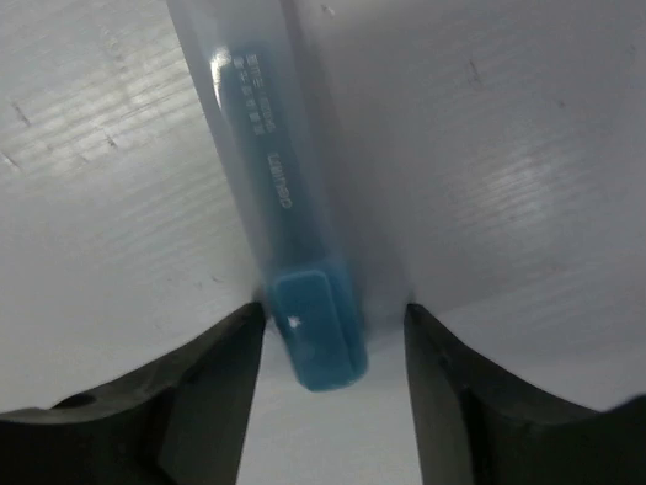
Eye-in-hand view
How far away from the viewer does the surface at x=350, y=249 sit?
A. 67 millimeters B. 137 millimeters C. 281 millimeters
B
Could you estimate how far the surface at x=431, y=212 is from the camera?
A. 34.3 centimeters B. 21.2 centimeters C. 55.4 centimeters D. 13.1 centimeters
D
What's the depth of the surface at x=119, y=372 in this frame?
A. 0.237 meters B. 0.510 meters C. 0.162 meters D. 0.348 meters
C
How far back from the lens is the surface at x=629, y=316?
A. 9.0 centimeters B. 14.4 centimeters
B
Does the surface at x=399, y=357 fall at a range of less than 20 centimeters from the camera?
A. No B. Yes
B
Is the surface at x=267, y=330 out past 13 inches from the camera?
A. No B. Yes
A
